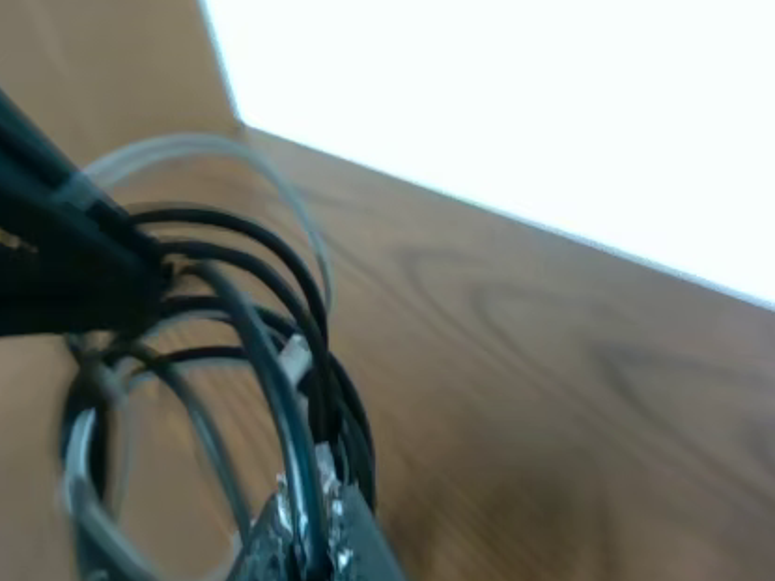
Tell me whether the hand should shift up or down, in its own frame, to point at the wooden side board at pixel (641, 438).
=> Down
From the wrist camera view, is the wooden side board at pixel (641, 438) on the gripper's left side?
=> No
